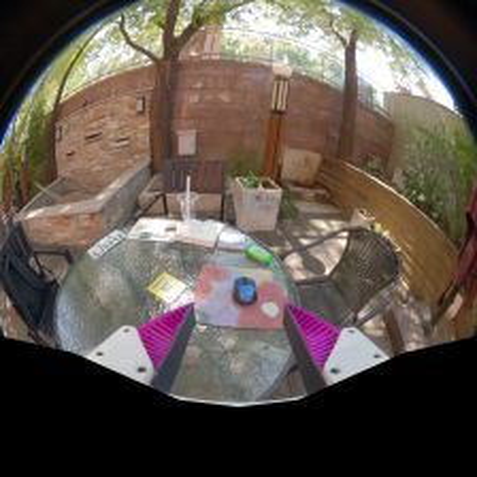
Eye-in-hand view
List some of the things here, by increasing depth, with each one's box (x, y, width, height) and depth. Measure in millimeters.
floral mouse pad: [194, 264, 93, 64], 460 mm
blue computer mouse: [234, 277, 24, 28], 465 mm
yellow card: [147, 273, 38, 29], 486 mm
green object: [245, 245, 28, 19], 618 mm
open book: [175, 219, 49, 28], 667 mm
black wicker chair: [281, 226, 121, 102], 803 mm
black chair: [134, 160, 94, 61], 1308 mm
lamp post: [262, 64, 30, 117], 1924 mm
white planter: [234, 177, 47, 55], 1947 mm
white planter: [349, 209, 26, 19], 2245 mm

